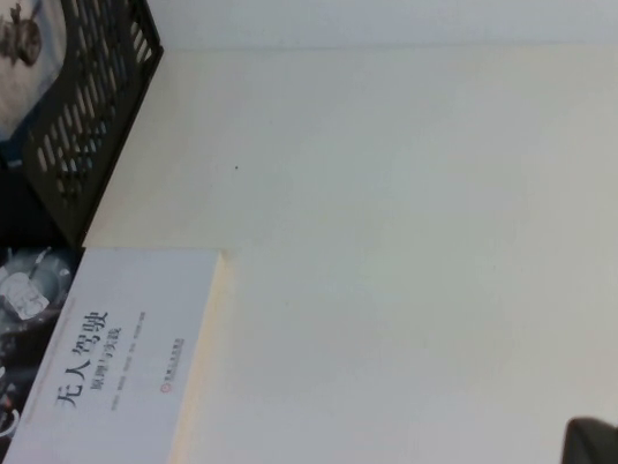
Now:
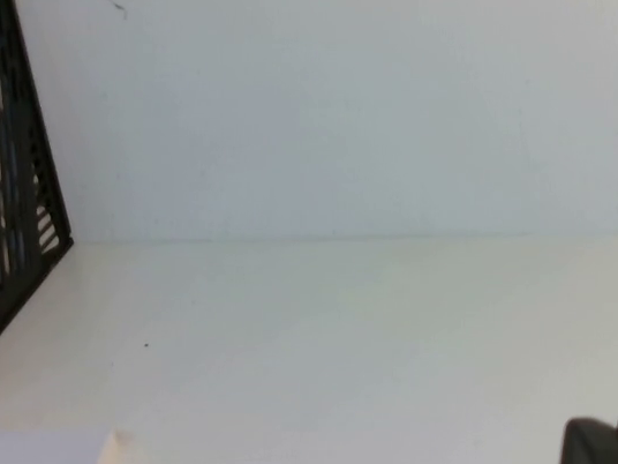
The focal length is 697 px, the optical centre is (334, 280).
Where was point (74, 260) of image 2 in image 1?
[167, 71]
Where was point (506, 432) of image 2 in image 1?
[525, 262]
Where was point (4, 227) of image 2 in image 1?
[107, 55]
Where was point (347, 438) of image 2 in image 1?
[398, 262]
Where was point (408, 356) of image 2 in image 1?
[455, 185]
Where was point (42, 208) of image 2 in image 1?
[134, 25]
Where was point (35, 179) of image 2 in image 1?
[126, 1]
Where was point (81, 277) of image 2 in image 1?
[175, 91]
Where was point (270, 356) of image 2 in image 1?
[338, 182]
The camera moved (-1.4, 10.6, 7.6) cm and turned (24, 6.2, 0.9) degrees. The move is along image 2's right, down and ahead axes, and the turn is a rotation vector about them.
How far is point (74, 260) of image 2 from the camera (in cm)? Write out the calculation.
Same point in image 1: (167, 71)
Lens distortion: small
Without the rotation = (167, 71) rotated by (-24, -6.2, -0.9) degrees = (90, 371)
Parallax in y = 371 − 260 = 111 px
Pixels from centre = 371 − 280 = 91 px
Depth = (focal length × move down − pixels from centre × move ahead) ÷ parallax = (697 × 10.6 − 91 × 7.6) ÷ 111 = (7388.2 − 691.6) ÷ 111 = 6696.6 ÷ 111 = 60.3 cm
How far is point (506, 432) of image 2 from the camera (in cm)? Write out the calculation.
Same point in image 1: (525, 262)
Lens distortion: small
Without the rotation = (525, 262) rotated by (-24, -6.2, -0.9) degrees = (459, 563)
Parallax in y = 563 − 432 = 131 px
Pixels from centre = 563 − 280 = 283 px
Depth = (focal length × move down − pixels from centre × move ahead) ÷ parallax = (697 × 10.6 − 283 × 7.6) ÷ 131 = (7388.2 − 2150.8) ÷ 131 = 5237.4 ÷ 131 = 40.0 cm
